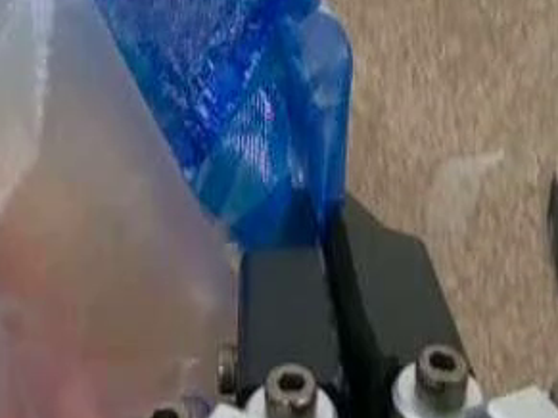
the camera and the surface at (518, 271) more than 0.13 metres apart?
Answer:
Yes
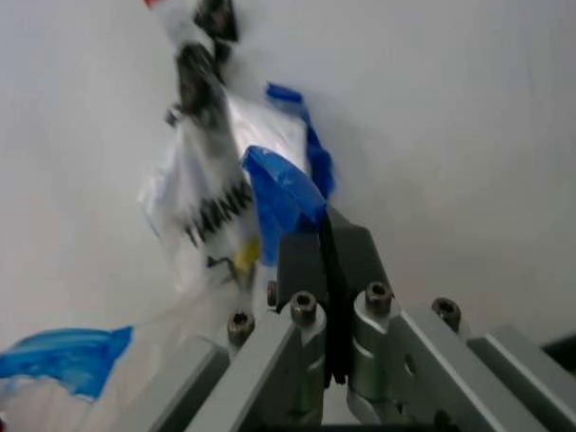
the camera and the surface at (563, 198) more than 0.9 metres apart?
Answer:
No
